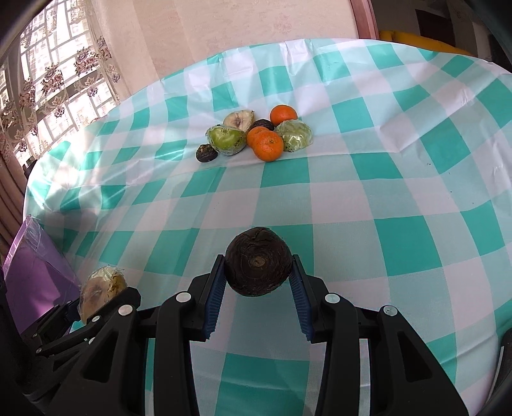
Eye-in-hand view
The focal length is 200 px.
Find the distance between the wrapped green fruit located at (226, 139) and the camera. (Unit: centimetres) Estimated at 26.8 centimetres.
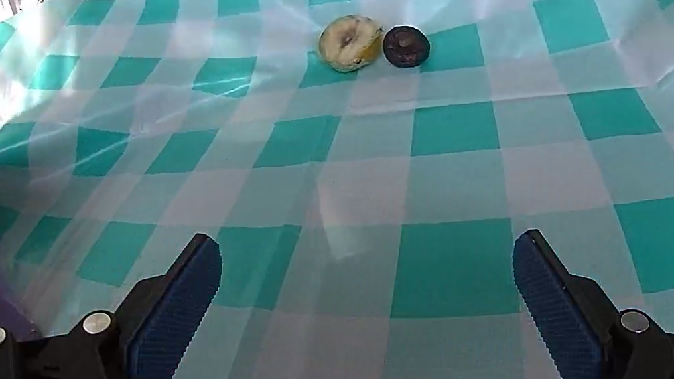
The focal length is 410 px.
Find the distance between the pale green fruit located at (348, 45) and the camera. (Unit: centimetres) Estimated at 37.4 centimetres.
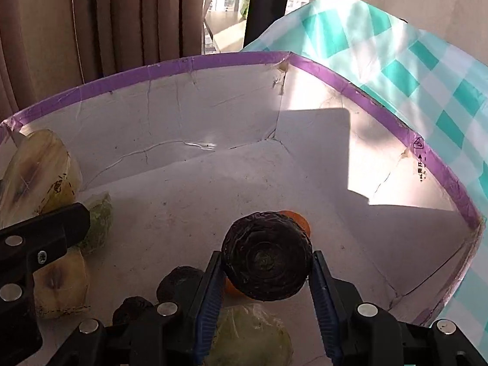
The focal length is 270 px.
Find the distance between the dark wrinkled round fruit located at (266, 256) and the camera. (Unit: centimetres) Estimated at 11.2 centimetres.
